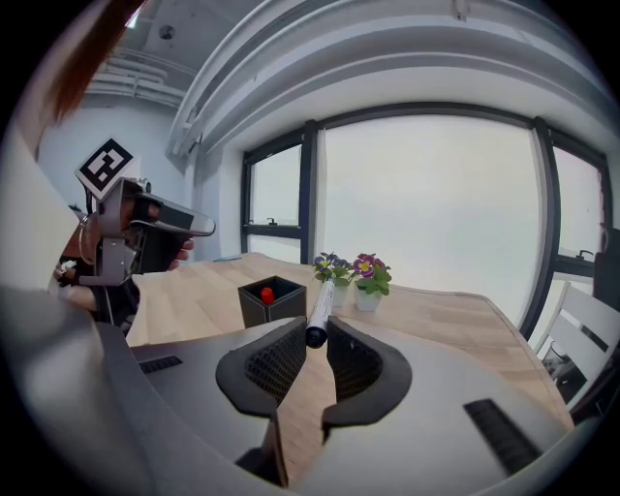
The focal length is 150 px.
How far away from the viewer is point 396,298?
0.43 m

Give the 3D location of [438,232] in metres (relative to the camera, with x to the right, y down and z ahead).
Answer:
(0.697, -0.080, 0.696)

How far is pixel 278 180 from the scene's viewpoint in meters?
1.27

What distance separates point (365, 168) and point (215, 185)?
153.8cm

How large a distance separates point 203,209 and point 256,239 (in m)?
0.92

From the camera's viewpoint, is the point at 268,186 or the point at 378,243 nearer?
the point at 378,243

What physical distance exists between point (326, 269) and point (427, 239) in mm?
739

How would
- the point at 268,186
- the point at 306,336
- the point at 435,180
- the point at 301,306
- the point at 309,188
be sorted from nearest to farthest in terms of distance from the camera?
the point at 306,336 → the point at 301,306 → the point at 435,180 → the point at 309,188 → the point at 268,186

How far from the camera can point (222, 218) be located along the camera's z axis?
137.1cm

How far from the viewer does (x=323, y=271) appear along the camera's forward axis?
34.8 cm

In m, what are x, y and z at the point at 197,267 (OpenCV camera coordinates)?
(-0.626, 0.114, 0.633)

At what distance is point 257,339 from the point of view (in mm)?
66

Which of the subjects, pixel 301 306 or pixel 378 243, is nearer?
pixel 301 306

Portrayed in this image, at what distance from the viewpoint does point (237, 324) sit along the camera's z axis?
0.29 meters

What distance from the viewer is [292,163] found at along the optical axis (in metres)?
1.16

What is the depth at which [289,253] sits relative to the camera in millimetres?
1272

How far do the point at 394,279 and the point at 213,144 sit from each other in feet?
7.90
